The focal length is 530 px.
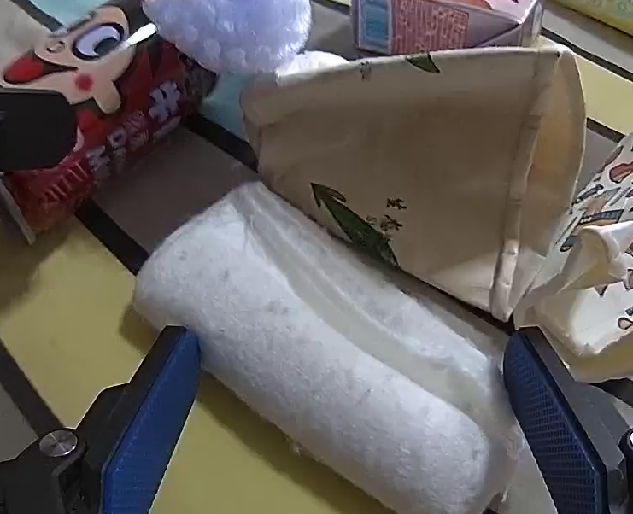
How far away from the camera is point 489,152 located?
0.12 meters

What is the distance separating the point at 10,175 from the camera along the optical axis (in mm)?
123

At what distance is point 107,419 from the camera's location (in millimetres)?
85

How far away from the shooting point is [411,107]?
119mm

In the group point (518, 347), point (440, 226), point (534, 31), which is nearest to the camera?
point (518, 347)

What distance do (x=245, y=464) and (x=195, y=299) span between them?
0.04 meters

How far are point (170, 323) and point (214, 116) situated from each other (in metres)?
0.09

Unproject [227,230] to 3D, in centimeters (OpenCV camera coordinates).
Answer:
(-2.3, -0.6, 13.3)

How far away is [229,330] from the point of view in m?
0.12

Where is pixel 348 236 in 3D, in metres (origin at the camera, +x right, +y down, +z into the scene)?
(0.009, -0.006, 0.148)

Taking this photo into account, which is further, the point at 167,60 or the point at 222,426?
the point at 167,60

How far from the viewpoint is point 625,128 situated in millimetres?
182

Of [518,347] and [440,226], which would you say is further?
[440,226]

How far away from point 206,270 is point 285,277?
1.9 centimetres

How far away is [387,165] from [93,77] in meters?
0.09

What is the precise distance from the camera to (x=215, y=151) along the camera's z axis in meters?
0.17

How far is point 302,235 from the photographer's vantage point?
0.442 ft

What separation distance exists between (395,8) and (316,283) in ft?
0.40

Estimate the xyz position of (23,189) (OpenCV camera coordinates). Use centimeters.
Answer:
(-8.0, -1.7, 12.6)

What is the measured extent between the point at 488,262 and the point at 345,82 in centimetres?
6.2

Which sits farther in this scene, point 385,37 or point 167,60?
point 385,37

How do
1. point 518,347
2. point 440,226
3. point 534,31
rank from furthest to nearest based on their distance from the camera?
point 534,31 > point 440,226 > point 518,347

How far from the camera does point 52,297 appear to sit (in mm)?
141
